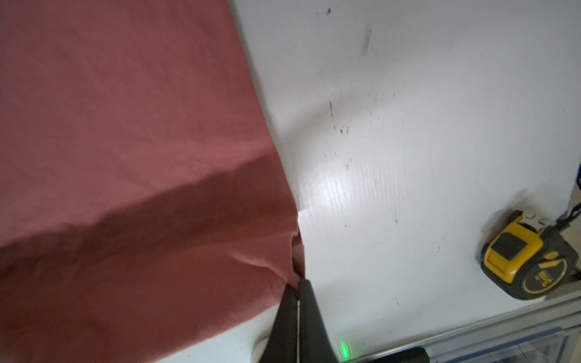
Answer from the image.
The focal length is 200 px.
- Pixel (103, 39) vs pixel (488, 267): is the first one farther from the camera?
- No.
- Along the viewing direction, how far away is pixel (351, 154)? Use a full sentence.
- Pixel (351, 154) is at a depth of 15.2 centimetres.
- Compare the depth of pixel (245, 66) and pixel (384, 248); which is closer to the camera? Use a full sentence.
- Out of pixel (245, 66) and pixel (384, 248), closest to the camera is pixel (245, 66).
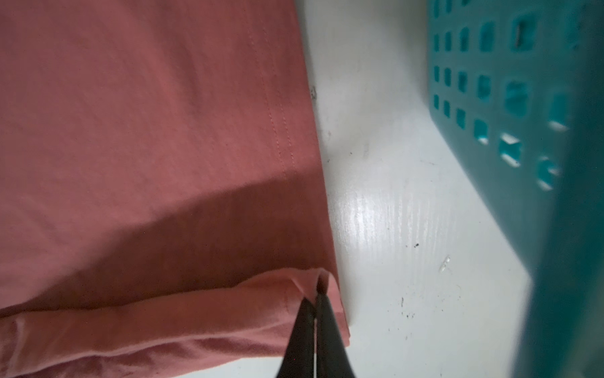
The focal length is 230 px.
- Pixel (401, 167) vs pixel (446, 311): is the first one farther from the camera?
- No.
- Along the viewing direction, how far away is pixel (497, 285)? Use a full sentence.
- Pixel (497, 285) is at a depth of 16.3 centimetres.
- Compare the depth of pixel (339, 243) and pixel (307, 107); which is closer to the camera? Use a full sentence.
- Out of pixel (339, 243) and pixel (307, 107), closest to the camera is pixel (307, 107).
